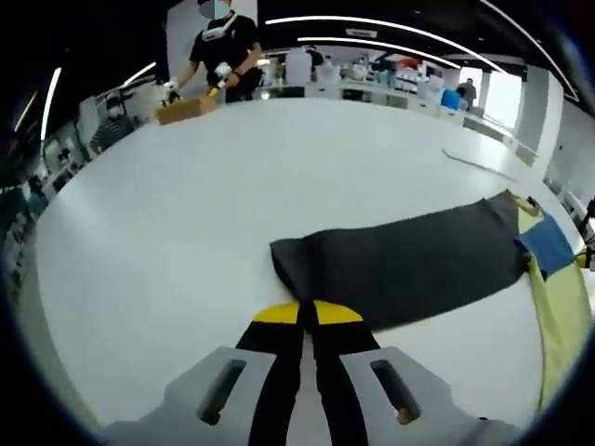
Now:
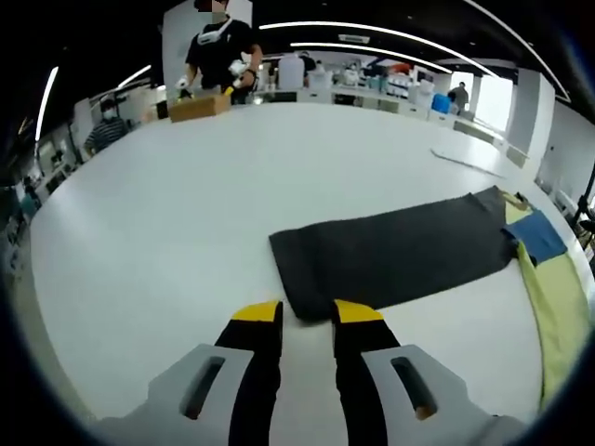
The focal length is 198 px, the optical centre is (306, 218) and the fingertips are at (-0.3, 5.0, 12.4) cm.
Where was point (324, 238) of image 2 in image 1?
[329, 248]
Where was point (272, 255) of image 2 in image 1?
[275, 263]
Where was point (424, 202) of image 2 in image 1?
[436, 209]
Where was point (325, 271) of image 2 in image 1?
[329, 285]
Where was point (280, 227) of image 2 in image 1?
[281, 234]
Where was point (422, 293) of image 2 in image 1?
[432, 311]
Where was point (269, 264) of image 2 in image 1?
[271, 272]
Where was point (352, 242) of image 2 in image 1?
[359, 253]
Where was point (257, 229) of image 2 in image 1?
[258, 235]
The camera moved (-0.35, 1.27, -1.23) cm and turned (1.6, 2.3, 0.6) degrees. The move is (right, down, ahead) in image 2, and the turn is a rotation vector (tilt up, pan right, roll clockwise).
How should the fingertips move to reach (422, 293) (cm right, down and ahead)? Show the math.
Match in image 1: (432, 311)
Lens distortion: too large to triangulate
Depth by eye ≈ 13.4 cm
Right of the camera ≈ 9.6 cm
Down from the camera ≈ 6.1 cm
Offset = (right, down, depth) - fingertips = (9.6, 6.1, 13.4) - (-0.3, 5.0, 12.4) = (9.9, 1.1, 1.0) cm
Is that point where the fingertips would close? no
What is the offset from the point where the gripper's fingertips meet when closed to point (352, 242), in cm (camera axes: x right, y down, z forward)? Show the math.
Match in image 1: (359, 253)
Lens distortion: small
Without the rotation = (359, 253) rotated by (-1.6, -2.3, -0.6) degrees = (351, 258)
Parallax in y = 258 - 242 = 16 px
Pixels from centre = 258 - 218 = 40 px
Depth = (focal length · move down - pixels from centre · move ahead) / parallax = (198 · 1.27 - 40 · (-1.23)) / 16 = (251.46 - (-49.2)) / 16 = 300.66 / 16 = 18.8 cm
Right of the camera ≈ 4.5 cm
Down from the camera ≈ 2.4 cm
Offset = (right, down, depth) - fingertips = (4.5, 2.4, 18.8) - (-0.3, 5.0, 12.4) = (4.8, -2.6, 6.4) cm
Is that point where the fingertips would close? no
